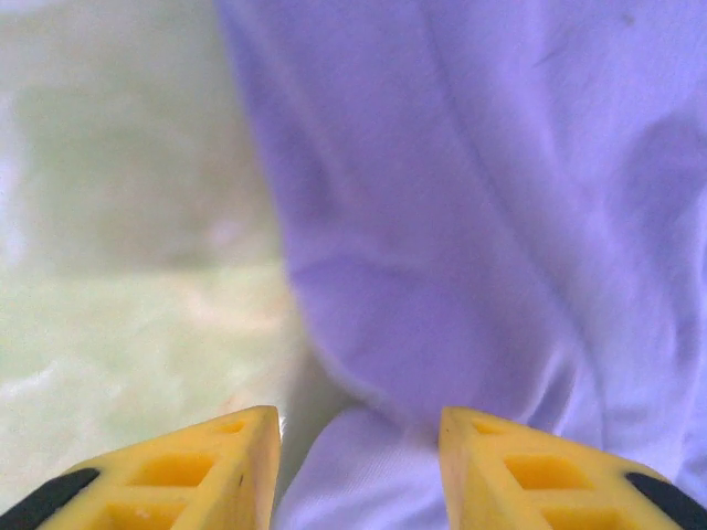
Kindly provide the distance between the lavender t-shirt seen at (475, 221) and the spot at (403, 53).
Approximately 5.0 centimeters.
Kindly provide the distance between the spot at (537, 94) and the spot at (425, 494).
Approximately 12.7 centimeters.
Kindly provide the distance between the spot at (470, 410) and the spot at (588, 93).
Approximately 9.9 centimeters.
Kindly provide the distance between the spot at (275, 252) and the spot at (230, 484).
Approximately 7.3 centimeters.
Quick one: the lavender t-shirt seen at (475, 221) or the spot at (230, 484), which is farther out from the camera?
That would be the lavender t-shirt seen at (475, 221).
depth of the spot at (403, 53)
The spot at (403, 53) sits about 11.4 centimeters away.
